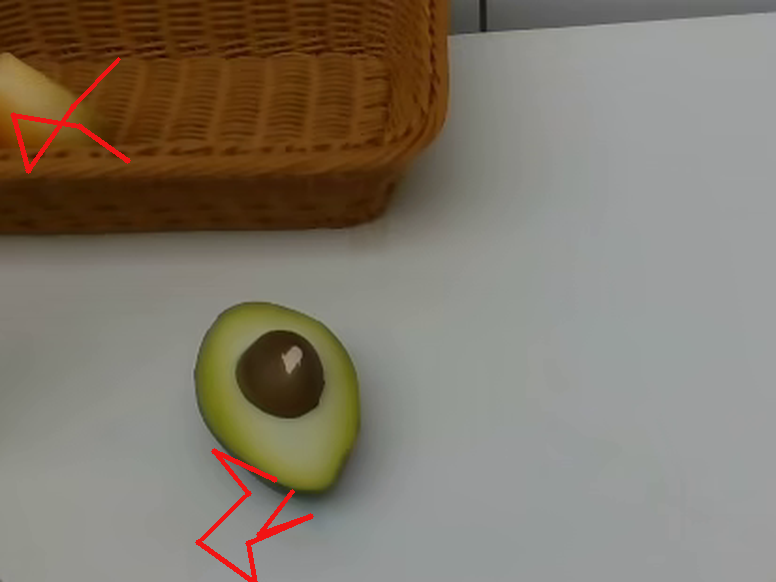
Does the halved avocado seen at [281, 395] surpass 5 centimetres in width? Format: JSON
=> {"estimate": true}
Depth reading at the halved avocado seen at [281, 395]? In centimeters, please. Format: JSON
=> {"estimate_cm": 44.0}
